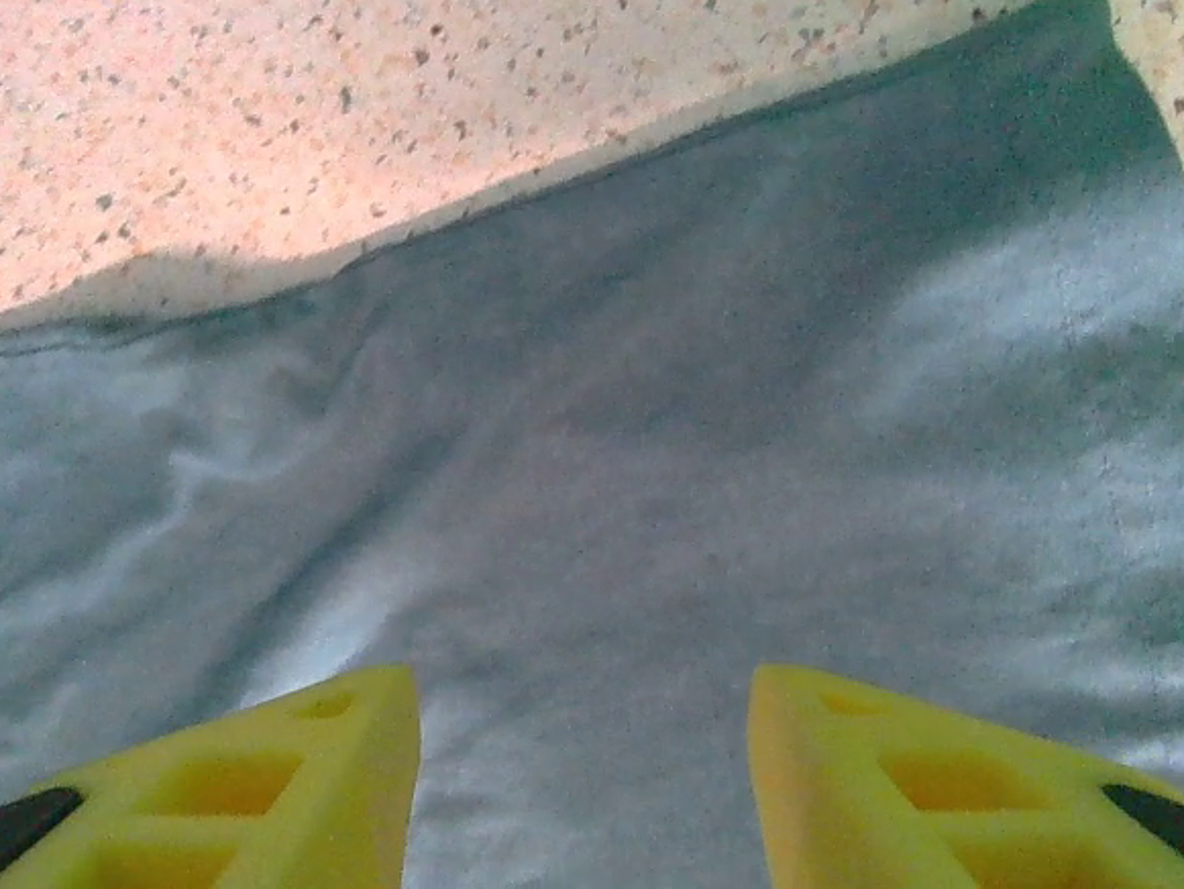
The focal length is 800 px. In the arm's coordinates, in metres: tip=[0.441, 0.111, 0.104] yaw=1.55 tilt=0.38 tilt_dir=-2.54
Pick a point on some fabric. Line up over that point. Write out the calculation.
Fabric: at (832, 384)
Spot straight below the gripper: (670, 504)
Gap right in the picture ≈ 0.033 m
Gap up in the picture ≈ 0.028 m
Picture right, in the arm's axes = (cos(yaw), sin(yaw)) = (cos(1.55), sin(1.55)) = (0.021, 1.000)
Picture up, in the arm's axes = (-sin(yaw), cos(yaw)) = (-1.000, 0.021)
Move = gap right × picture right + gap up × picture up = 0.033 × (0.021, 1.000) + 0.028 × (-1.000, 0.021) = (-0.027, 0.034) m
New position = tip + move = (0.441, 0.111) + (-0.027, 0.034) = (0.414, 0.145) m
Length of the move = √((-0.027)² + 0.034²) = 0.043 m
Lined up before the move (within 0.02 m)? 0.043 ≥ 0.02, so no
